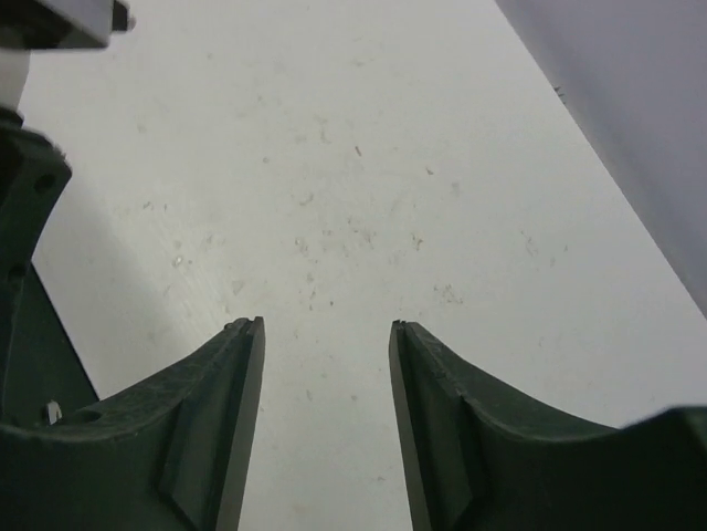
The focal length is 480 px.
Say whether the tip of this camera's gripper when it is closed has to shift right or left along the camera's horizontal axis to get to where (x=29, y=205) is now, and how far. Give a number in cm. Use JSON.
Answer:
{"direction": "left", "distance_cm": 9.6}

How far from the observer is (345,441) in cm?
44.6

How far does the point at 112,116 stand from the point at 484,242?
427 mm

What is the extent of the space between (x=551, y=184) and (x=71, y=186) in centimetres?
57.1

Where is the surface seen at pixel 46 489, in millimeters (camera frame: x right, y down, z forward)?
(-29, 21, 43)

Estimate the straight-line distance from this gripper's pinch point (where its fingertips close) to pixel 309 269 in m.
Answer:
0.339

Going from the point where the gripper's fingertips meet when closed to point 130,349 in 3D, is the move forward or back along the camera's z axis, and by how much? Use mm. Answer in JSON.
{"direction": "forward", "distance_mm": 254}

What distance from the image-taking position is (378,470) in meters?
0.449

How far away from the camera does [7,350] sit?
0.151 meters

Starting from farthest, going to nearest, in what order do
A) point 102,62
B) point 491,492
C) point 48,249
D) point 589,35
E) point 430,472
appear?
1. point 589,35
2. point 102,62
3. point 48,249
4. point 430,472
5. point 491,492

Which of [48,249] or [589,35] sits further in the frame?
[589,35]

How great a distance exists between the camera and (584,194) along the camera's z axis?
66.8cm

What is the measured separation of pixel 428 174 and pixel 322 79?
16.9cm

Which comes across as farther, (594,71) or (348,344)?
(594,71)

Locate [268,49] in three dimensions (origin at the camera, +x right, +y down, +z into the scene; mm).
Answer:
(-98, -251, 551)

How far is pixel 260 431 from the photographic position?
1.382ft

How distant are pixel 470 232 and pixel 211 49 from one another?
1.185 feet

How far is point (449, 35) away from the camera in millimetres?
666

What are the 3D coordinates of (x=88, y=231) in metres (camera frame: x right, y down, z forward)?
(-0.238, -0.030, 0.420)

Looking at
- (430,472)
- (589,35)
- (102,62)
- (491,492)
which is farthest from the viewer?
(589,35)

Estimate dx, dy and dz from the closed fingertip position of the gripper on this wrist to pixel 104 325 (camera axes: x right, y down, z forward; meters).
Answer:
(-0.205, 0.034, 0.252)

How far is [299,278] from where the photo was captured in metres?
0.479

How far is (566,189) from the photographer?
0.658 meters

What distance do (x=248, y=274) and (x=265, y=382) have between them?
103mm

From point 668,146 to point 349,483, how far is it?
60.4 centimetres

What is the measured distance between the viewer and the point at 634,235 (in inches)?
26.78
